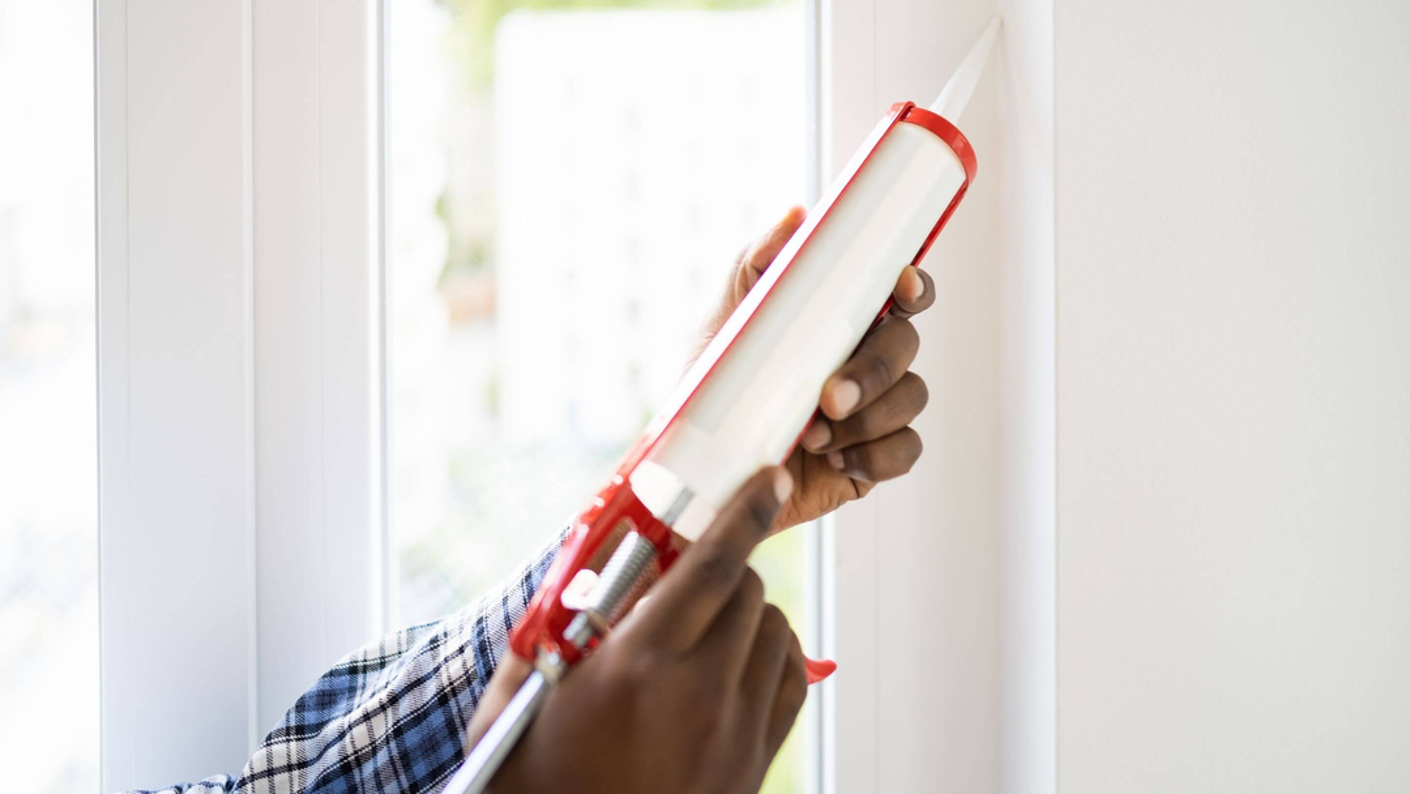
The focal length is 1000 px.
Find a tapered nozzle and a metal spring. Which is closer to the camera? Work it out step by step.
Tapered nozzle: pixel (966, 76), depth ~ 51.6 cm
Metal spring: pixel (622, 576), depth ~ 39.9 cm
Comparison: 39.9 < 51.6
Closer: metal spring
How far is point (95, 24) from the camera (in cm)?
66.5
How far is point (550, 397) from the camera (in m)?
0.706
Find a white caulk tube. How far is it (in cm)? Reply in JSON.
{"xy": [808, 312], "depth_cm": 44.0}
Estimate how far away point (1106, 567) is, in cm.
57.1
